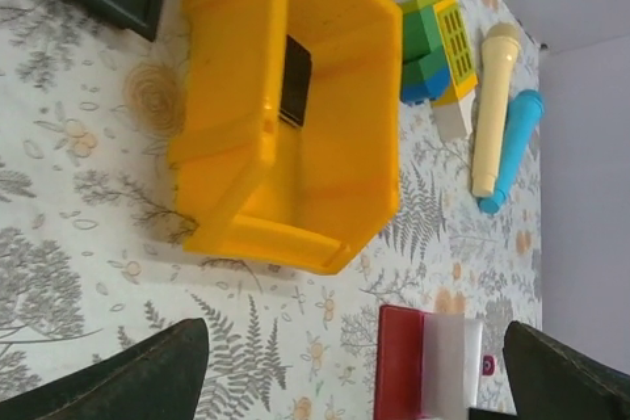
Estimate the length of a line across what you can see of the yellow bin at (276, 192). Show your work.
Physical size: about 12.9 cm
Opposite edges: (186, 109), (396, 113)
Size in the image = sqrt((396 - 186)^2 + (113 - 109)^2) = 210 px
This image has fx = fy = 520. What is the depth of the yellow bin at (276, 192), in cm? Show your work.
Depth = focal length * physical size / size in the image = 520 * 12.9 / 210 = 31.9 cm
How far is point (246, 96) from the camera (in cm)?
24.7
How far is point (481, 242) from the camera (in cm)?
64.9
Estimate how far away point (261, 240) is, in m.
0.284
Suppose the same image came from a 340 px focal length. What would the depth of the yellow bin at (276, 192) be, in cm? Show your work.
Depth = focal length * physical size / size in the image = 340 * 12.9 / 210 = 20.9 cm
